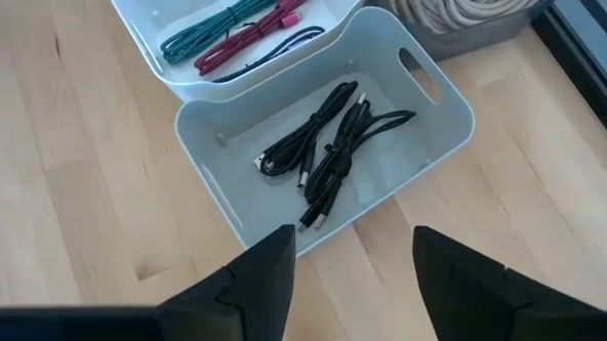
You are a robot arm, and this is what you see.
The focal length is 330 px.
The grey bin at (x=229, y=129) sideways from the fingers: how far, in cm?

Left by 10 centimeters

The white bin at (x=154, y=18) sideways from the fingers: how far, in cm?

Left by 19 centimeters

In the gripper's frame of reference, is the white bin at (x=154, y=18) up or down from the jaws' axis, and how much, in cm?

Up by 9 centimeters

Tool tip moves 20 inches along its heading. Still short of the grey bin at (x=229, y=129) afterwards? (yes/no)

No

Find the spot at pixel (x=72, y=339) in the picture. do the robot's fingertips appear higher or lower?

Higher

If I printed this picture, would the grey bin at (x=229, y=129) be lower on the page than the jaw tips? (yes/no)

No

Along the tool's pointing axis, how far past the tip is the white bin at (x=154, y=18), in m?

0.27 meters

